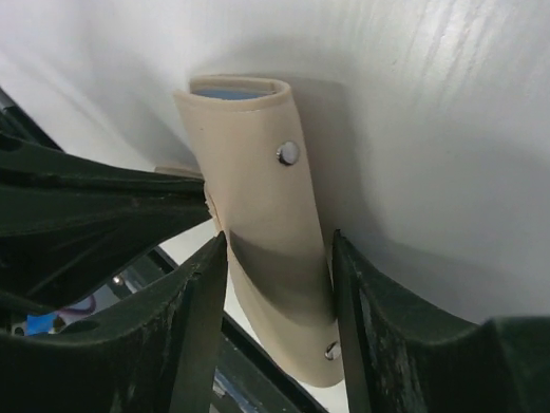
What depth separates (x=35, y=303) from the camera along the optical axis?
16.8 centimetres

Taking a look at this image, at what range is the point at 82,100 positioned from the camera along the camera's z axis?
25.5cm

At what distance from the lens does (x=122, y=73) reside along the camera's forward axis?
0.669 ft

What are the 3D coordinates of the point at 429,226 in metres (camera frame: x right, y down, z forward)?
(0.045, 0.006, 0.119)

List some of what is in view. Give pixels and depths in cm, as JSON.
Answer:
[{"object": "snap stud", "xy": [287, 153], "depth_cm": 11.9}]

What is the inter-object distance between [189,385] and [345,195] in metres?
0.073

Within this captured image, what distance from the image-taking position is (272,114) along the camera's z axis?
0.113 metres

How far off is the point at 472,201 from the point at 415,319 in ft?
0.150

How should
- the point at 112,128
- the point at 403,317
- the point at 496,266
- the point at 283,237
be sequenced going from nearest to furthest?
the point at 403,317 → the point at 496,266 → the point at 283,237 → the point at 112,128

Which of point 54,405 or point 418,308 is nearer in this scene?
point 54,405

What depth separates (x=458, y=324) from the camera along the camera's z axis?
72 millimetres

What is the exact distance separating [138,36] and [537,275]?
0.173 metres

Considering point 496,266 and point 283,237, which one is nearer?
point 496,266

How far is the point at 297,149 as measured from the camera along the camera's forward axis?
121mm

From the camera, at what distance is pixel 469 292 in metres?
0.119

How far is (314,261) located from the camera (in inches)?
5.47

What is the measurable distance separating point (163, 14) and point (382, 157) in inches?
4.14

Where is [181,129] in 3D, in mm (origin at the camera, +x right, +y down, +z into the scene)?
(-43, -35, 190)
